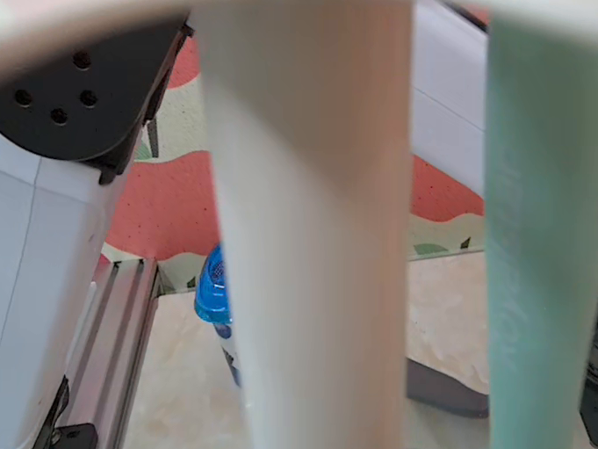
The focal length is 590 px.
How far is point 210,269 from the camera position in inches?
20.08

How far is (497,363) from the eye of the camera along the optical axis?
0.10 meters

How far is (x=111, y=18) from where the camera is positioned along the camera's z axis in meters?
0.05

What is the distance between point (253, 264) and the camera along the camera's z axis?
0.06 m

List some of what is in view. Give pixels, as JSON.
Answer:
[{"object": "hanging spatula", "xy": [550, 206]}]

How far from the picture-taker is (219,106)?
0.174 ft

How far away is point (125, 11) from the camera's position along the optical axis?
4.6cm

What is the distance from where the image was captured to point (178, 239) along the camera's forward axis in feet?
2.33
